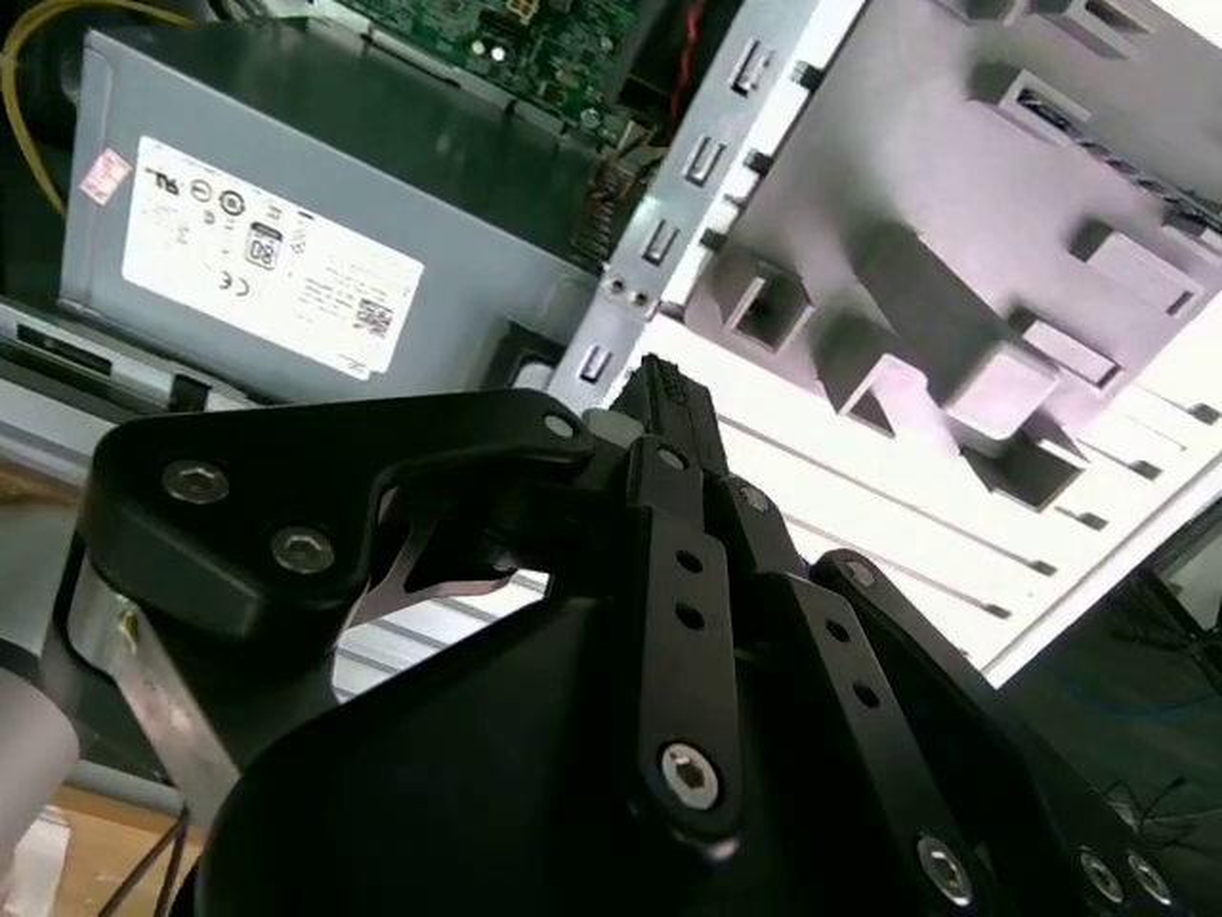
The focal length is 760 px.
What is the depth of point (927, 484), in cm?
42.2
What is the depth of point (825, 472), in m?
0.42
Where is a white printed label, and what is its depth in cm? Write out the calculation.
Pixel: (218, 247)
Opposite edges: (131, 206), (404, 322)
Apparent size = sqrt((404 - 131)**2 + (322 - 206)**2) = 297 px
Actual size ~ 7.8 cm
Depth = focal length * actual size / apparent size = 760 * 7.8 / 297 = 20.0 cm
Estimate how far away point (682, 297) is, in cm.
37.2
